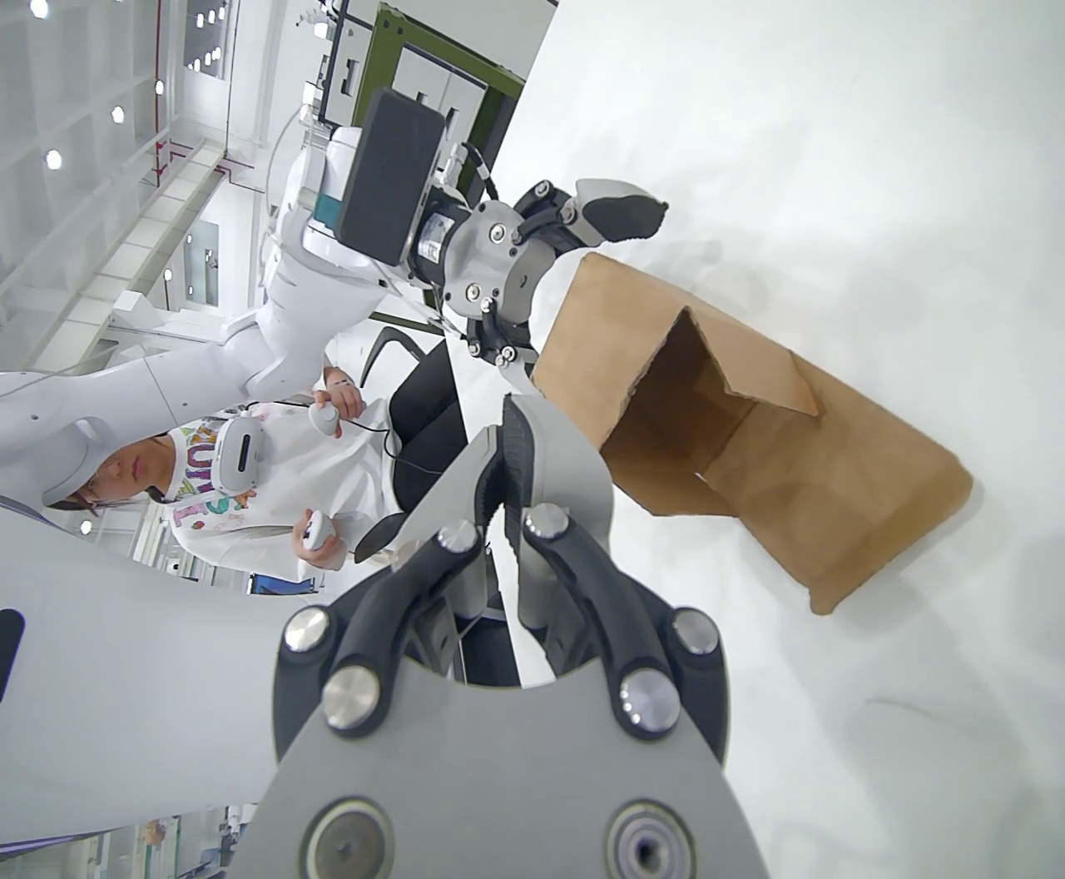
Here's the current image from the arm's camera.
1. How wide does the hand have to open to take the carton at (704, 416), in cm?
9.0 centimetres
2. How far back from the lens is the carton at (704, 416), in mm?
223 millimetres
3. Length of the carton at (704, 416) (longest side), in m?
0.185 metres
